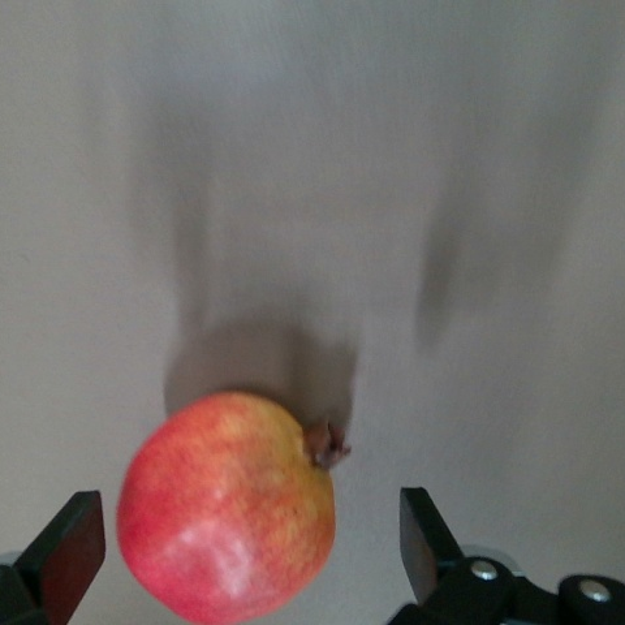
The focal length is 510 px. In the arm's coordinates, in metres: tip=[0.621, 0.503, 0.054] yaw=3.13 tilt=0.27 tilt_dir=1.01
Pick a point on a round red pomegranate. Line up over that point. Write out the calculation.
Round red pomegranate: at (227, 505)
Spot straight below the gripper: (252, 498)
Offset right in the picture: about -0.005 m
Offset up in the picture: about 0.008 m
Picture right, in the arm's axes = (cos(yaw), sin(yaw)) = (cos(3.13), sin(3.13)) = (-1.000, 0.012)
Picture up, in the arm's axes = (-sin(yaw), cos(yaw)) = (-0.012, -1.000)
Move = offset right * picture right + offset up * picture up = -0.005 * (-1.000, 0.012) + 0.008 * (-0.012, -1.000) = (0.005, -0.008) m
Target = tip + move = (0.621, 0.503) + (0.005, -0.008) = (0.626, 0.495) m
Length of the move = sqrt(0.005^2 + (-0.008)^2) = 0.009 m
Lined up before moving (within 0.02 m)? 0.009 < 0.02, so yes
